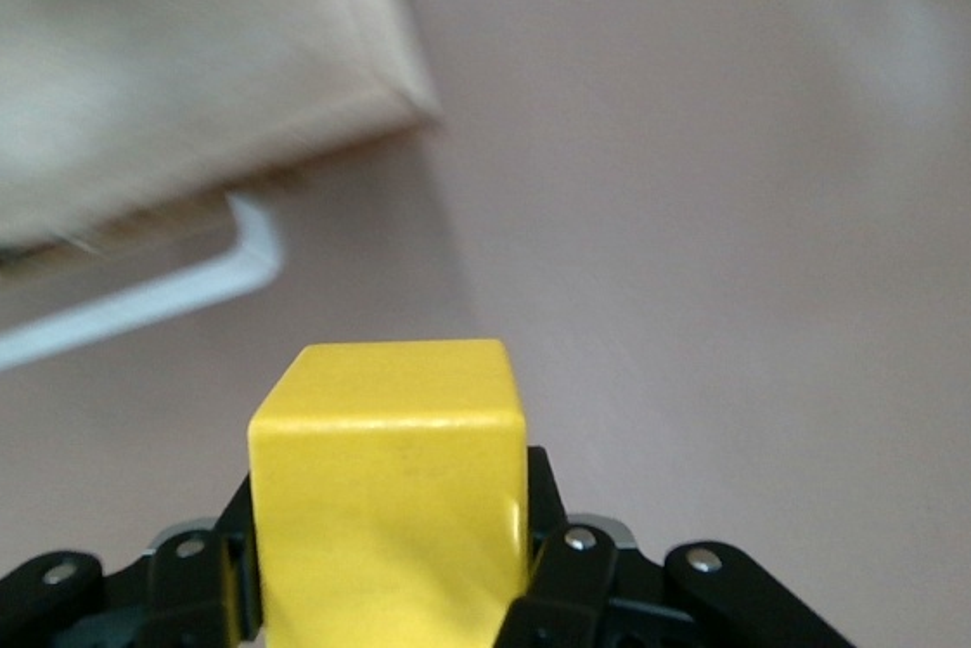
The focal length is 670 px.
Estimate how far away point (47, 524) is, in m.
0.443
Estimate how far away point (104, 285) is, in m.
0.436
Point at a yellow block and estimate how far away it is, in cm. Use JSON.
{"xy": [392, 444], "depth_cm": 11.8}
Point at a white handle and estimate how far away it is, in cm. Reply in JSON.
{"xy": [241, 271], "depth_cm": 28.4}
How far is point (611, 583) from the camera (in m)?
0.105
